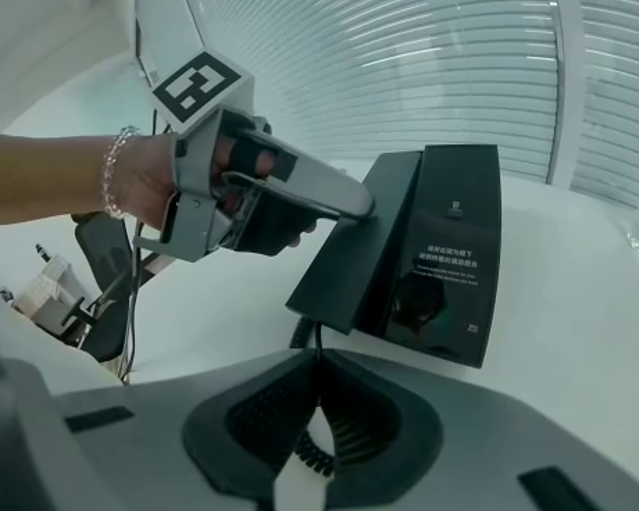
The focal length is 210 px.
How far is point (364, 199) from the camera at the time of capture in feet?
0.468

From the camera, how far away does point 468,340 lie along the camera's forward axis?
0.101 meters

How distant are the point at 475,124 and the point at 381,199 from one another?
31.4 cm

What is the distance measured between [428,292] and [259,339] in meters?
0.169

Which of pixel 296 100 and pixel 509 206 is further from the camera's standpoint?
pixel 296 100

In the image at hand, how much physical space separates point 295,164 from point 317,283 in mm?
85

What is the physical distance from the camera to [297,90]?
0.498m

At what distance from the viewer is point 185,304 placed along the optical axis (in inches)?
11.33

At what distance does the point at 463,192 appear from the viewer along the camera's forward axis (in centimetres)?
14.2

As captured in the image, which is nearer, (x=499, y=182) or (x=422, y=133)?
(x=499, y=182)

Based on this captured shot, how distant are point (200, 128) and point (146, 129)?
296.1 cm

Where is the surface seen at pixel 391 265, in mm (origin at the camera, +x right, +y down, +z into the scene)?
(52, 8, 149)

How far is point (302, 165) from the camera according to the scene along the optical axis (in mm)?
130

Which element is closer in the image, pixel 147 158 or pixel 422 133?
pixel 147 158

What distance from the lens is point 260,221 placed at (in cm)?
17.3

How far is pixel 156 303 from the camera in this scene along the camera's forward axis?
1.033ft

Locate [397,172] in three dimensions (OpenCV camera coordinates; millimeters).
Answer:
(72, -76, 177)
